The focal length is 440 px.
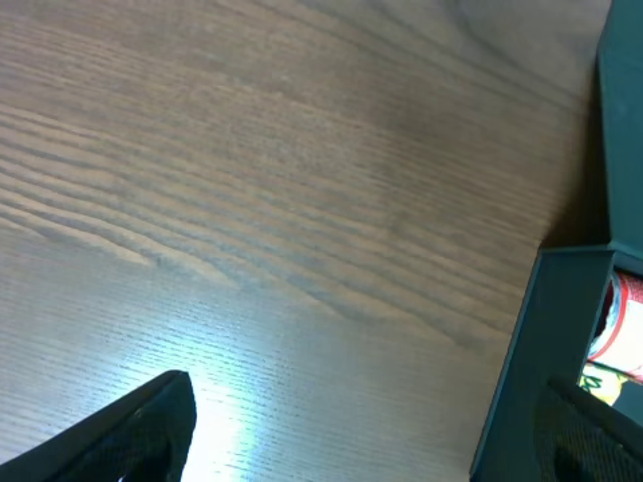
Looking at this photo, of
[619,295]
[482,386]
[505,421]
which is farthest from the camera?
[482,386]

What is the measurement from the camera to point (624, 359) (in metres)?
0.250

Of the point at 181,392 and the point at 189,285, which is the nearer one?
the point at 181,392

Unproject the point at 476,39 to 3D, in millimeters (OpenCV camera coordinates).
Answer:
(118, -154, 321)

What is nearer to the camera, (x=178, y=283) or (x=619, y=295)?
(x=619, y=295)

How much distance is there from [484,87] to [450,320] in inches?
6.99

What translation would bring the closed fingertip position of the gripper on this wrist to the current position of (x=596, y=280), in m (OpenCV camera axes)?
(0.155, -0.010, 0.148)

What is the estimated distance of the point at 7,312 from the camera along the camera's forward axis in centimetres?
31.1

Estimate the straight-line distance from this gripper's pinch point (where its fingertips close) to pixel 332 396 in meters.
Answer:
0.230

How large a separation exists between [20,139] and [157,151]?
91 mm

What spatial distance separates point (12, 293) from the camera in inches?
12.27

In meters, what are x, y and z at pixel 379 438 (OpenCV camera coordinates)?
(0.043, 0.143, 0.311)

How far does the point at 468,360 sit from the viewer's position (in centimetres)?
31.3

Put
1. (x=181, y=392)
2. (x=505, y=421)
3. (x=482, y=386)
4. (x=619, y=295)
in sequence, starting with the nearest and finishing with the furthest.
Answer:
(x=181, y=392) < (x=619, y=295) < (x=505, y=421) < (x=482, y=386)

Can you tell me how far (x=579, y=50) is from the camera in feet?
1.054

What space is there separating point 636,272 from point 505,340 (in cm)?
10.0

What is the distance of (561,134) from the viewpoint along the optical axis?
0.319 metres

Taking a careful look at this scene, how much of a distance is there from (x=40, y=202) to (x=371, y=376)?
25.9cm

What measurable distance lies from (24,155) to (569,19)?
413 mm

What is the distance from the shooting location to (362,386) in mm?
312

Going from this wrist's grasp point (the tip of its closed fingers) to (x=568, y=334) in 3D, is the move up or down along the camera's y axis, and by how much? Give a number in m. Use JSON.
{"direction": "down", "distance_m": 0.023}

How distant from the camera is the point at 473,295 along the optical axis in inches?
12.38

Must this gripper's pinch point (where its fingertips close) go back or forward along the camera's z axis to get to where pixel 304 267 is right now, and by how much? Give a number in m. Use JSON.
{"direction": "forward", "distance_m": 0.219}

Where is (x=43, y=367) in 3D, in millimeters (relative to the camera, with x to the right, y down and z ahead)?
(-187, 86, 310)

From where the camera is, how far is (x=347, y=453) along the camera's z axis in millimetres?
311

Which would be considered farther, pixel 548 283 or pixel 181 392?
pixel 548 283

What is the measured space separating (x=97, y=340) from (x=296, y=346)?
0.136 meters
